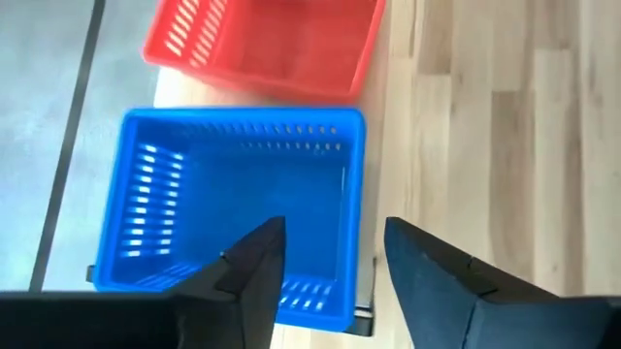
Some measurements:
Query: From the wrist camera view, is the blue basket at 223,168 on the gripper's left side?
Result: Yes
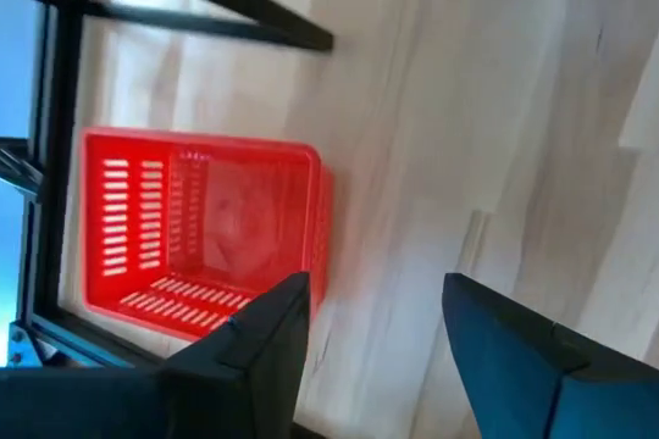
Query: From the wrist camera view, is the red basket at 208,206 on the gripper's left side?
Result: Yes
